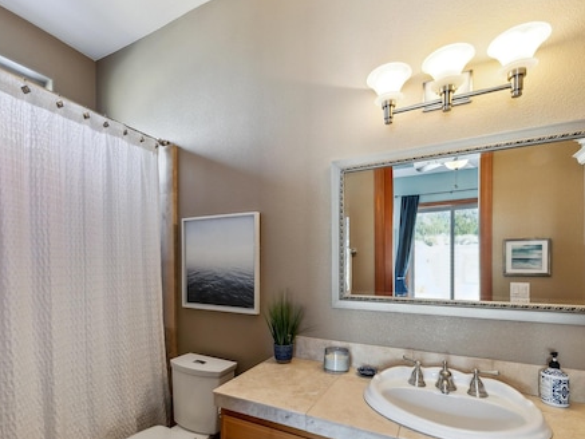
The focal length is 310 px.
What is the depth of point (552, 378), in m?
1.021
